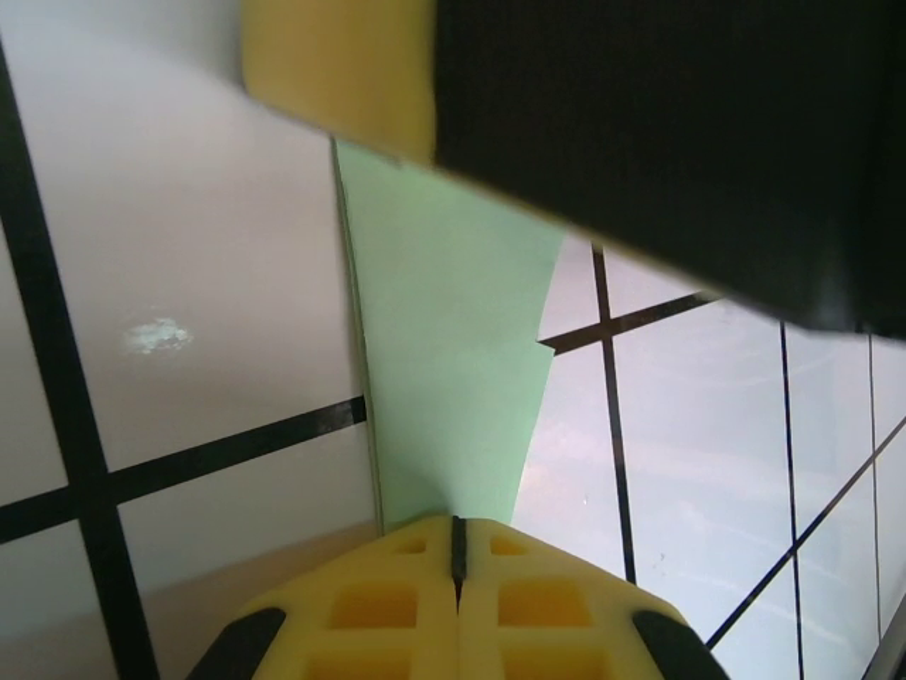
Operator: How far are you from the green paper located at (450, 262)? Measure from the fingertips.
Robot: Roughly 4.8 cm
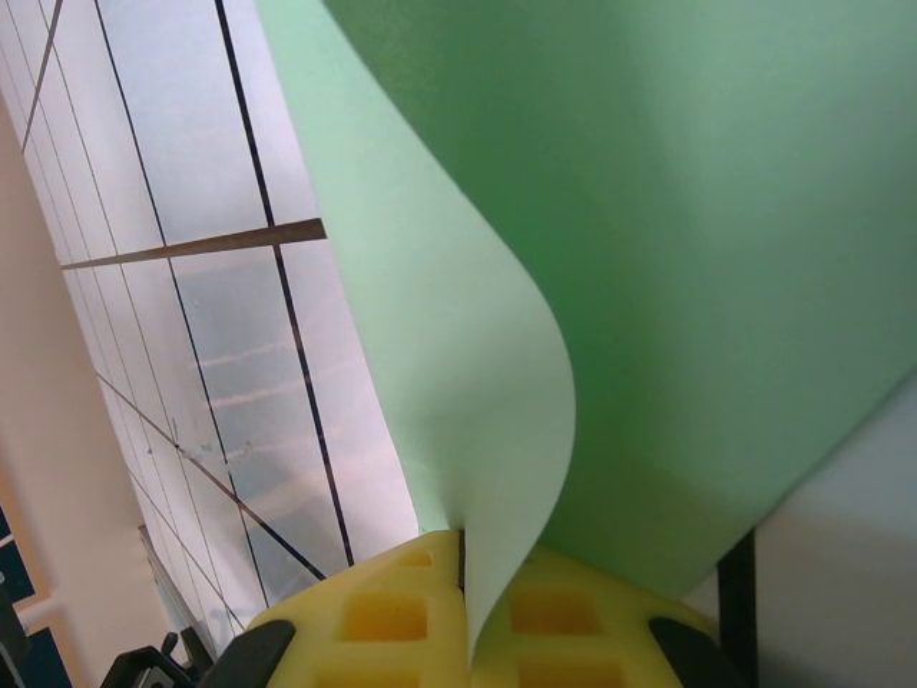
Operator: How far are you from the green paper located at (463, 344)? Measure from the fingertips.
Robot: Roughly 3.7 cm
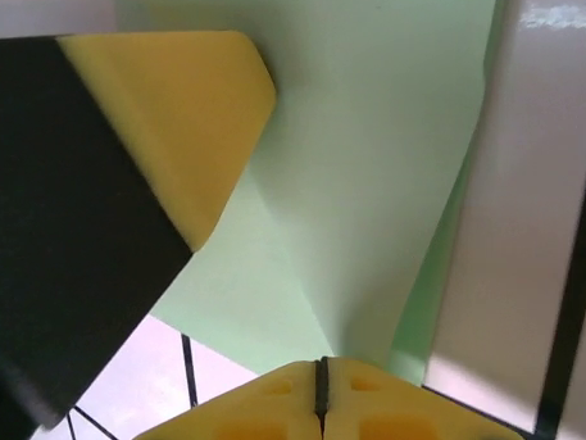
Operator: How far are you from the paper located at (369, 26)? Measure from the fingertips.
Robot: Roughly 6.5 cm
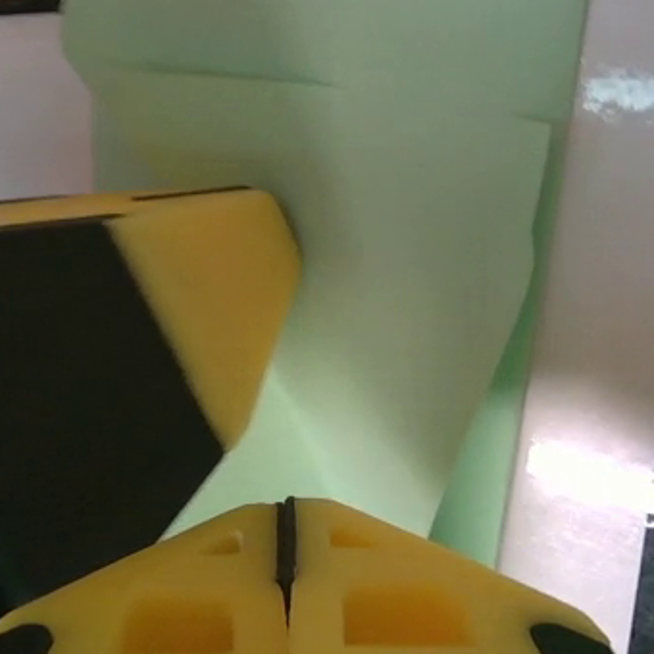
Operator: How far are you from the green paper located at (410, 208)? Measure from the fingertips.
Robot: Roughly 5.2 cm
